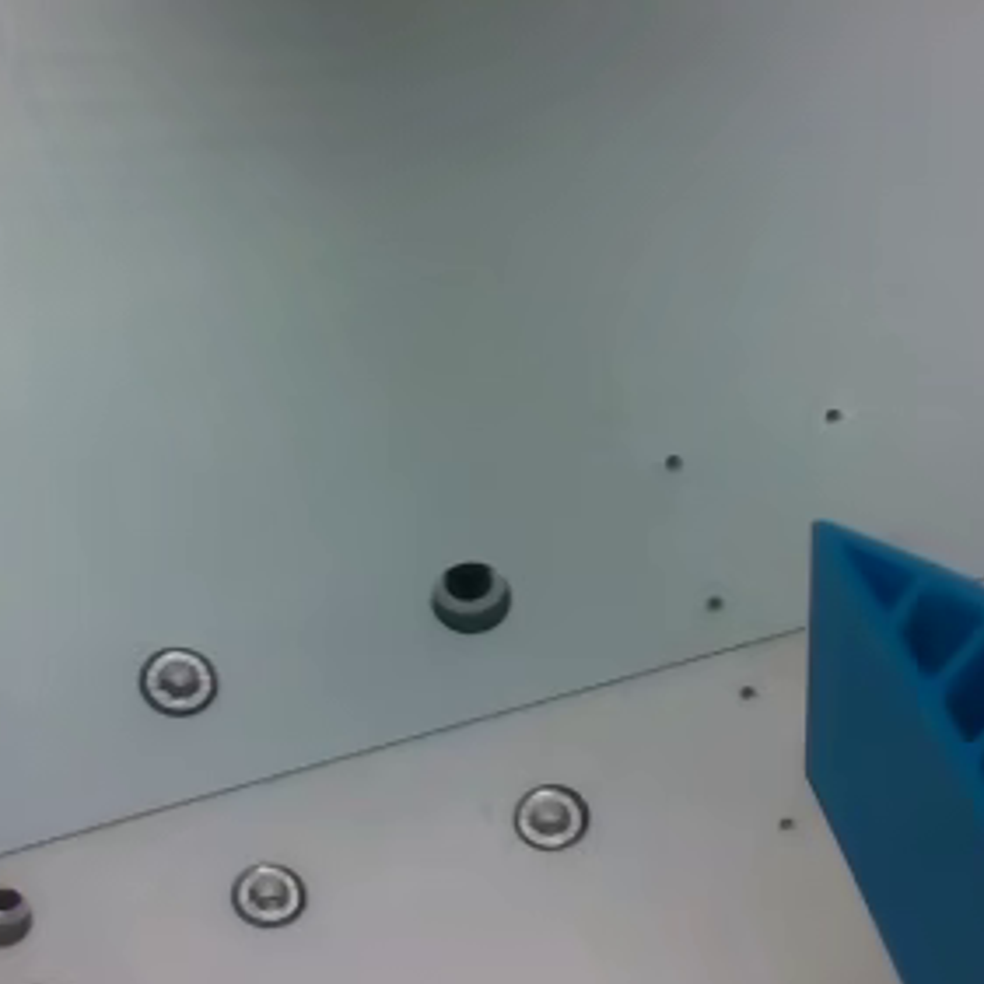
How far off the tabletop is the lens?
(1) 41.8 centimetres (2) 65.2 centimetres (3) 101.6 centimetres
(1)
